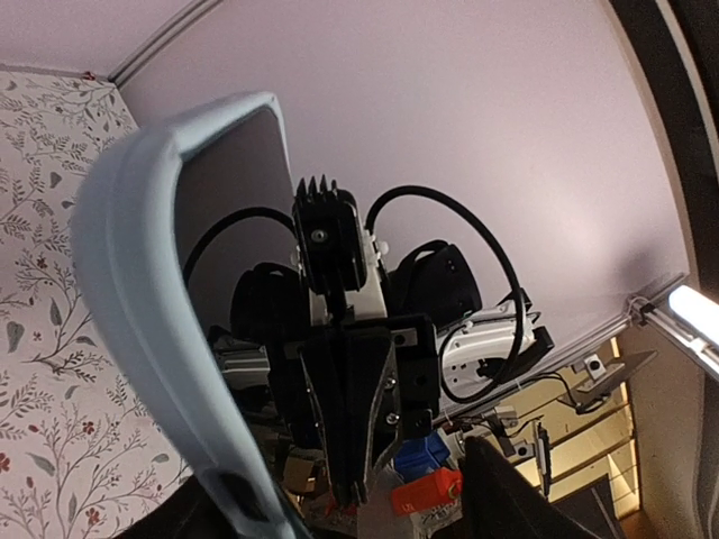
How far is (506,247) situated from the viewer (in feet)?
2.370

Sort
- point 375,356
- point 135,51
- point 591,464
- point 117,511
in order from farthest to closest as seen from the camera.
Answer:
point 591,464, point 135,51, point 117,511, point 375,356

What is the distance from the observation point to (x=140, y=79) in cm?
63.7

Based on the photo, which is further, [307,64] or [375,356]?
[307,64]

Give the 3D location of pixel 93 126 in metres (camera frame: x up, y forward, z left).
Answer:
(0.224, 0.494, 0.425)

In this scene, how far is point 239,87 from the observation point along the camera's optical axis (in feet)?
2.111

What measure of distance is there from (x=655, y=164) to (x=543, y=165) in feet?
0.985

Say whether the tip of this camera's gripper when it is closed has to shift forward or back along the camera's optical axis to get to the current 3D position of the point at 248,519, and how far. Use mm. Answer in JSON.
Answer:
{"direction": "back", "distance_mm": 38}

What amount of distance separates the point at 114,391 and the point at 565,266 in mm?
814

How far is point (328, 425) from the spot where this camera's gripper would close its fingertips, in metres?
0.057

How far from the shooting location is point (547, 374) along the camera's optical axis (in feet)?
2.563

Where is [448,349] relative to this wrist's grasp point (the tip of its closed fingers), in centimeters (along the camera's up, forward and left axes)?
(-3.1, 26.5, -9.0)

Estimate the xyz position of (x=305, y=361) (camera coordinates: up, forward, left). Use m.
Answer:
(-0.045, 0.173, 0.024)

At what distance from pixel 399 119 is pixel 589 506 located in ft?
12.446

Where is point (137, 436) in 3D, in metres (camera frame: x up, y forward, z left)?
(-0.184, 0.337, 0.234)

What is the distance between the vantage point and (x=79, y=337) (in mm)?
331

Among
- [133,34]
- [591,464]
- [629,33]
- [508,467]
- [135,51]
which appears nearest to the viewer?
[508,467]

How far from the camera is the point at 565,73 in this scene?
2.000 ft

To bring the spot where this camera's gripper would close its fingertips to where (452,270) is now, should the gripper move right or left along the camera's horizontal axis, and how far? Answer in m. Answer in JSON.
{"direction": "right", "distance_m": 0.068}

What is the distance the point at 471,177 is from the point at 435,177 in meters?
0.069

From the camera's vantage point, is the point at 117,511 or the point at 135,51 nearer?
the point at 117,511

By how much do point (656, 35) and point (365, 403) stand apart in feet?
8.786

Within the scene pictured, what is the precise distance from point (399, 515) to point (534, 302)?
1.943ft

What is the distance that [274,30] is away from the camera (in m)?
0.610

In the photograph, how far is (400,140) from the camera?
0.669m

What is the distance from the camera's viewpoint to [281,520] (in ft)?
0.182
